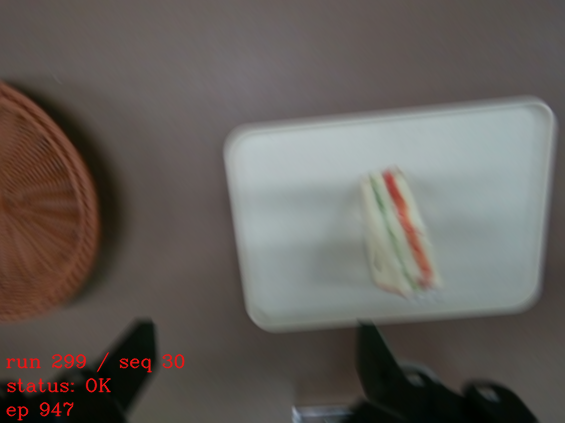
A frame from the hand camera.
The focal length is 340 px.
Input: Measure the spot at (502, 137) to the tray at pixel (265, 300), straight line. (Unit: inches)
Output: ~13.9 inches.
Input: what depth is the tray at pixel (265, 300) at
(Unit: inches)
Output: ~18.2 inches.
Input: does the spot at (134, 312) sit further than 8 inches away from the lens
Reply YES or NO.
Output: YES.
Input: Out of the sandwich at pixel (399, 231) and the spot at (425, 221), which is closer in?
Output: The sandwich at pixel (399, 231).
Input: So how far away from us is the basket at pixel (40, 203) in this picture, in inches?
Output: ~16.5 inches.
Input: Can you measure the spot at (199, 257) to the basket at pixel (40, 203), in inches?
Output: ~8.0 inches.
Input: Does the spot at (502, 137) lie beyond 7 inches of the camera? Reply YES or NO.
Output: YES.
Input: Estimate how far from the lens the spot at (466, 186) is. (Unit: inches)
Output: ~16.3 inches.
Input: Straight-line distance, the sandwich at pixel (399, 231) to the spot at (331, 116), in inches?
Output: ~6.0 inches.
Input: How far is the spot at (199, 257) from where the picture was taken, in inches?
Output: ~17.6 inches.
